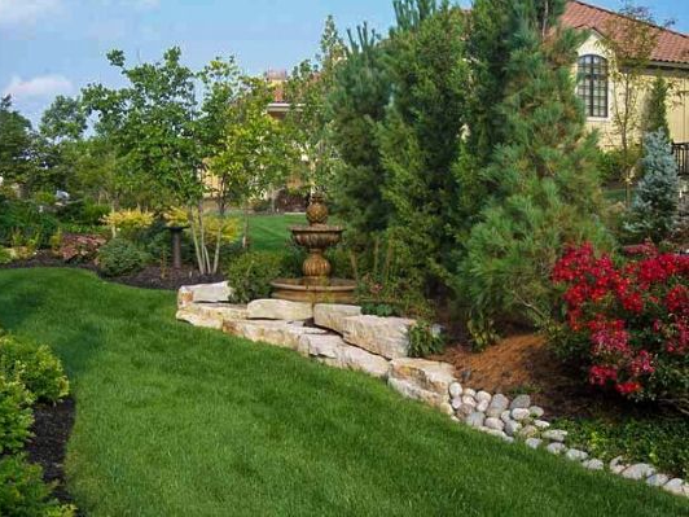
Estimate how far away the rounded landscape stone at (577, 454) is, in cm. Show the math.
Endpoints: (565, 452), (586, 458)
Real size: about 14.7 cm
Apparent size = sqrt((586 - 565)^2 + (458 - 452)^2) = 22 px
Focal length: about 840 px
Distance = focal length * real size / apparent size = 840 * 14.7 / 22 = 561.3 cm
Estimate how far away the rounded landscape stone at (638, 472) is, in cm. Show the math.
Endpoints: (622, 471), (655, 471)
Real size: about 21.0 cm
Apparent size = 655 - 622 = 33 px
Distance = focal length * real size / apparent size = 840 * 21.0 / 33 = 534.5 cm
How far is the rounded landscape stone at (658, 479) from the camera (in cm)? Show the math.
Endpoints: (647, 484), (667, 476)
Real size: about 13.1 cm
Apparent size = sqrt((667 - 647)^2 + (484 - 476)^2) = 22 px
Distance = focal length * real size / apparent size = 840 * 13.1 / 22 = 500.2 cm
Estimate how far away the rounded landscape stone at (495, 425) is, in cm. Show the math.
Endpoints: (484, 420), (503, 426)
Real size: about 15.0 cm
Apparent size = sqrt((503 - 484)^2 + (426 - 420)^2) = 20 px
Distance = focal length * real size / apparent size = 840 * 15.0 / 20 = 630.0 cm
